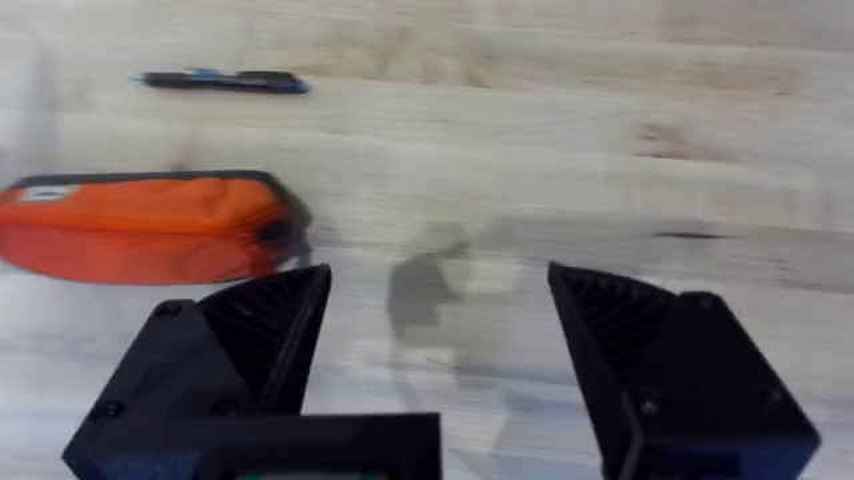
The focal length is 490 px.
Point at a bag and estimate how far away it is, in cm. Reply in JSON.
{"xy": [174, 227], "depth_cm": 31.1}
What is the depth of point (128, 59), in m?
0.41
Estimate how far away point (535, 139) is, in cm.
38.4
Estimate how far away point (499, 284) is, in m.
0.38
